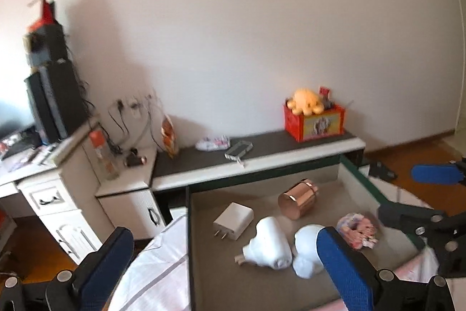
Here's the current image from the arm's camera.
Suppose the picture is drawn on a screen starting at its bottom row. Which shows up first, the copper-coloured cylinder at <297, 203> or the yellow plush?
The copper-coloured cylinder
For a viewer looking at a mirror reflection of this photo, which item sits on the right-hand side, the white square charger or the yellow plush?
The white square charger
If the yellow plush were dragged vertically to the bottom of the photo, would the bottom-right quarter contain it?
Yes
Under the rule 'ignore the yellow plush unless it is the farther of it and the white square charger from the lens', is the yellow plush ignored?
No
